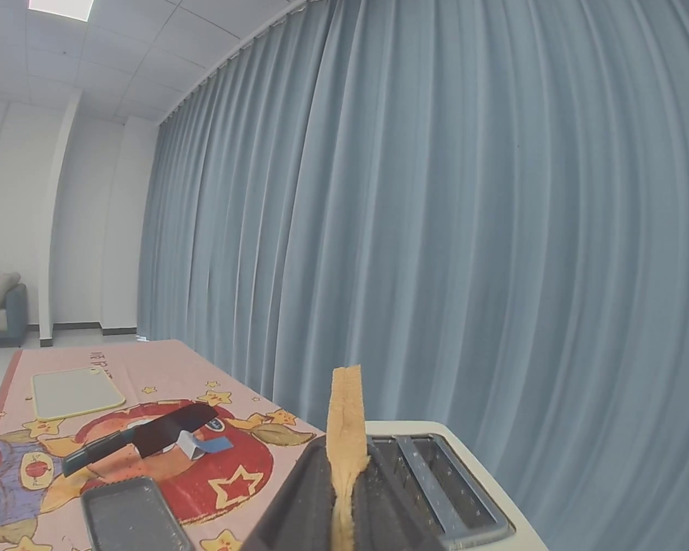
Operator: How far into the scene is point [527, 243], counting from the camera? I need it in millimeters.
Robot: 724
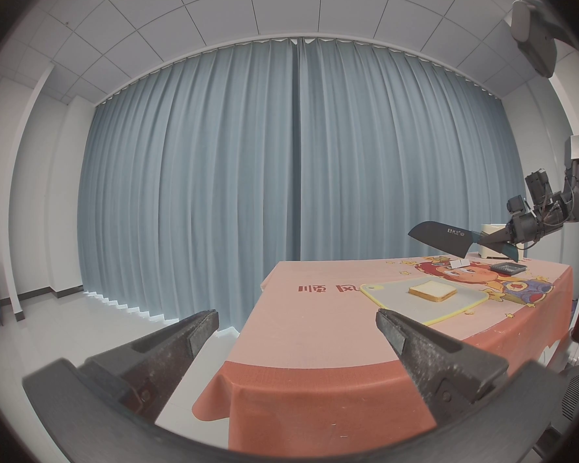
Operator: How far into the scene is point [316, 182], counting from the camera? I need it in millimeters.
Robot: 1158
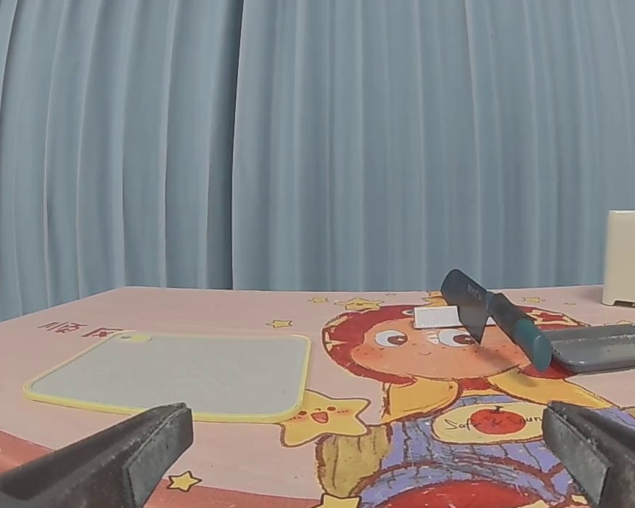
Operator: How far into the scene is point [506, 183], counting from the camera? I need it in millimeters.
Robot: 1126
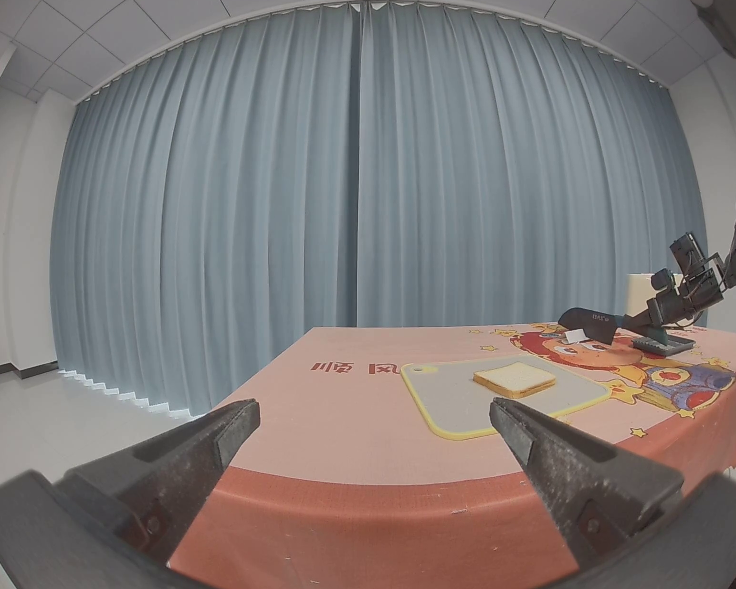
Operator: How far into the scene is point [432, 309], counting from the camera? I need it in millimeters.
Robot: 1188
